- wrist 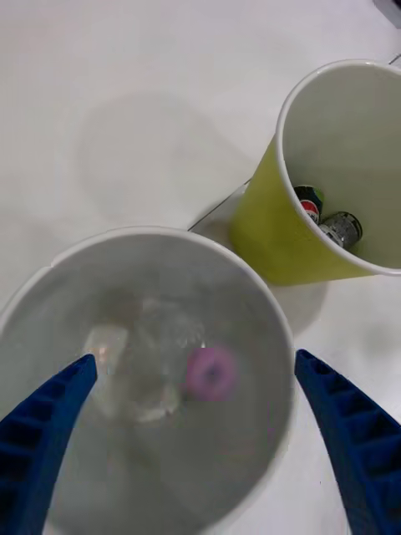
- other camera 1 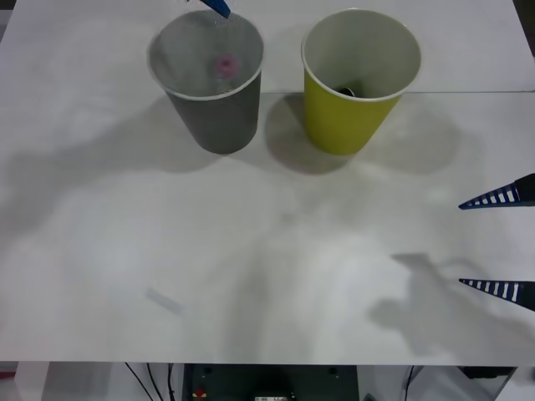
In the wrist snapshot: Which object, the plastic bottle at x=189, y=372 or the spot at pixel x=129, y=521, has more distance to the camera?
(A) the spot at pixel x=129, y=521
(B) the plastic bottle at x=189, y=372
(B) the plastic bottle at x=189, y=372
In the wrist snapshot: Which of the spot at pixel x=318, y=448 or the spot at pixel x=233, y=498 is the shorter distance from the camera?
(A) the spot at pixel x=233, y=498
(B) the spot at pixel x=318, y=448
(A) the spot at pixel x=233, y=498
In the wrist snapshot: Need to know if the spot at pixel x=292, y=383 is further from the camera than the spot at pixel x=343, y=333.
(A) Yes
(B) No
(B) No
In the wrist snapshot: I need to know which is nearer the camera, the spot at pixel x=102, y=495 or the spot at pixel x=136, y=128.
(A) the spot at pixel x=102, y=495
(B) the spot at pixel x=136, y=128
(A) the spot at pixel x=102, y=495
